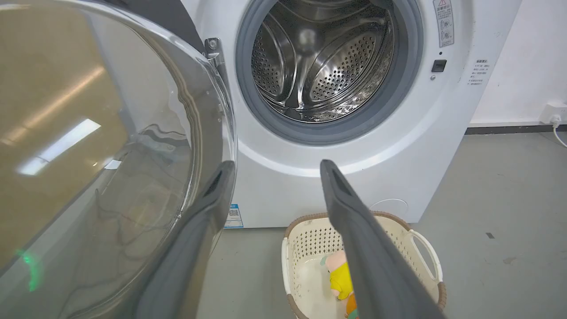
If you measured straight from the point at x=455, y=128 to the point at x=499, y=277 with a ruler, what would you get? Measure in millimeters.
I get 424 mm.
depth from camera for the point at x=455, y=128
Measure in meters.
I'd estimate 0.441 m.
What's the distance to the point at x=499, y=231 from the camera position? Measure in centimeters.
Roughly 61.5 cm.
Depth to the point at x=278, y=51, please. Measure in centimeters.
Estimated at 72.2 cm.
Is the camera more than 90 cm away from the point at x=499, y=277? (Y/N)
N
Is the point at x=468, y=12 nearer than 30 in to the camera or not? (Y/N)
Y
